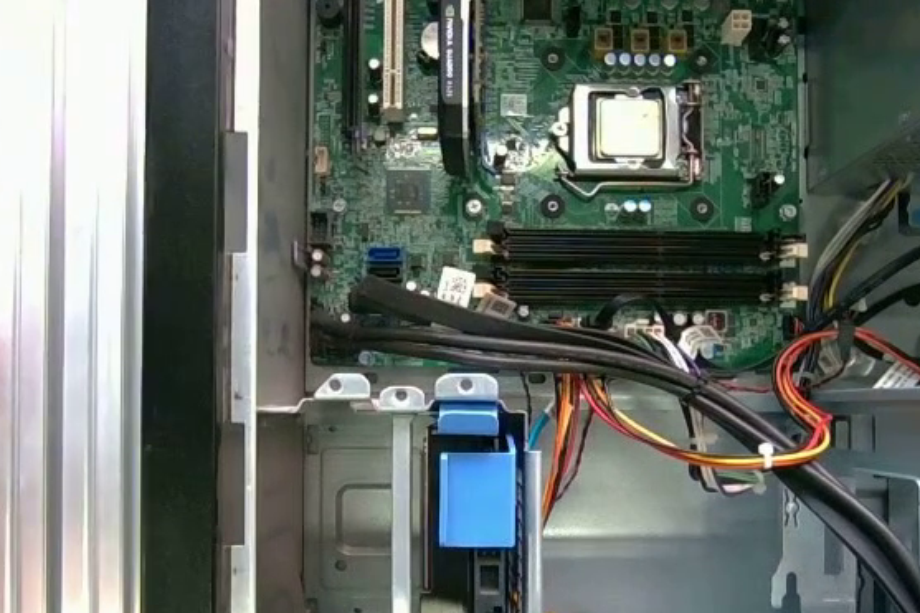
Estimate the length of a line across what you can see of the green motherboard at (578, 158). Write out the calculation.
Real size ≈ 24.3 cm
Edge pixels: (311, 158), (798, 158)
Size in the image = 798 - 311 = 487 px
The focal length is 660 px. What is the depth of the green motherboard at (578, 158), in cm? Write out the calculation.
Depth = focal length × real size / size in the image = 660 × 24.3 / 487 = 32.9 cm
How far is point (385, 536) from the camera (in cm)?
33.1
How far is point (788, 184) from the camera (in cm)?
32.6
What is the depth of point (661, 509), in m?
0.339
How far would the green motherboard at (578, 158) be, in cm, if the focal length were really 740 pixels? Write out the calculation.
Depth = focal length × real size / size in the image = 740 × 24.3 / 487 = 36.9 cm
